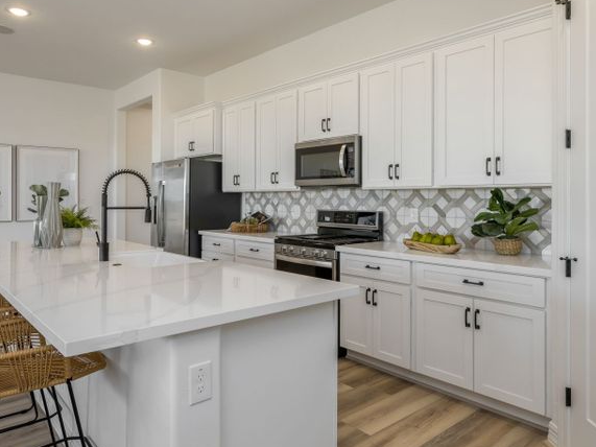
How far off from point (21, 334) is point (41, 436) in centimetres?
75

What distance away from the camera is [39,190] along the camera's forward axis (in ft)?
10.5

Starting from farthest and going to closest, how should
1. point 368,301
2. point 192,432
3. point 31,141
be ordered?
point 31,141, point 368,301, point 192,432

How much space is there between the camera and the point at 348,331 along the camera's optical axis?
341 cm

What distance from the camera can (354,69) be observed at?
144 inches

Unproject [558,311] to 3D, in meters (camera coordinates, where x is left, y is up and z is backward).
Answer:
(-1.23, -0.41, -2.19)

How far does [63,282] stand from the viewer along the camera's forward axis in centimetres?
198

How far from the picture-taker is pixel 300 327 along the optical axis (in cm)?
176

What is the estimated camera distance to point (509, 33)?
2.72m

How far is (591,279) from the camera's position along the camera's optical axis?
1982 mm

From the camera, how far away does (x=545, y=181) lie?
2.62 metres

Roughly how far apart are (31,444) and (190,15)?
3.46 m

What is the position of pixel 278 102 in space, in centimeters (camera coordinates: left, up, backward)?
(19, 115, -440)

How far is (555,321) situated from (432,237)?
1.03m

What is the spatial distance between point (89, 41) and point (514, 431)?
5.01 metres

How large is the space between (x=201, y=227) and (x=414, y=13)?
2988mm

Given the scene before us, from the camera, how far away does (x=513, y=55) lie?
2.71m

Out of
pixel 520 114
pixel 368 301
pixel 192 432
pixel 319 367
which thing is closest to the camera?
pixel 192 432

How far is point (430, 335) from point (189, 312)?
6.24ft

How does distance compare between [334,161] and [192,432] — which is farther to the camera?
[334,161]

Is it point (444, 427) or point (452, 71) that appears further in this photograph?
point (452, 71)

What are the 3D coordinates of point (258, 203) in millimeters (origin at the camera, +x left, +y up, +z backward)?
(453, 236, -5303)

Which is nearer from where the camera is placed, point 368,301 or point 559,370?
point 559,370
